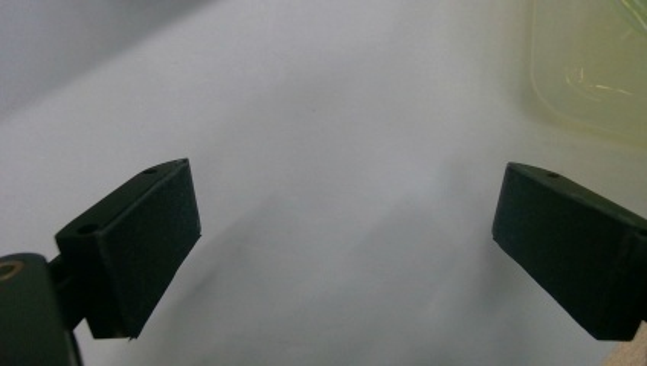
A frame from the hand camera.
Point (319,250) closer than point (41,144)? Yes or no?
Yes.

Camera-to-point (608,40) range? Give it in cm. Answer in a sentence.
It's about 14.5 centimeters away.

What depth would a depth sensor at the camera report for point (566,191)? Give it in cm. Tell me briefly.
Estimated at 7.4 centimeters.

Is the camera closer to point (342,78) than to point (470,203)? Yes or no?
No.

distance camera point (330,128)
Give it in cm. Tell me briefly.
13.3 centimeters, roughly.

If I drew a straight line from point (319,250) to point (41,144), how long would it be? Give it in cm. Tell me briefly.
Roughly 12.3 centimeters.

